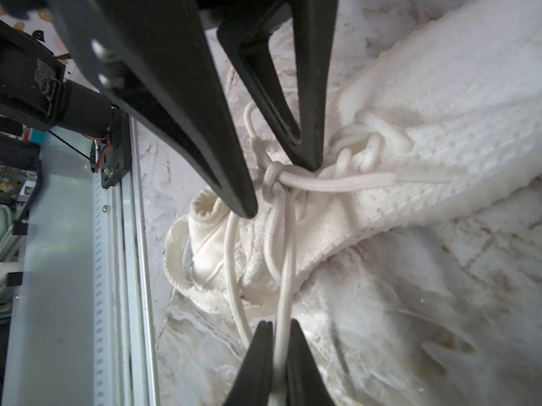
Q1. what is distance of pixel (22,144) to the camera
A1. 60.7cm

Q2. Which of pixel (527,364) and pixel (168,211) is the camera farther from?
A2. pixel (168,211)

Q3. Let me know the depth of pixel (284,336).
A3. 7.8cm

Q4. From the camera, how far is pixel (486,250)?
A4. 10.5cm

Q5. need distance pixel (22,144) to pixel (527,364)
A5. 92.9cm

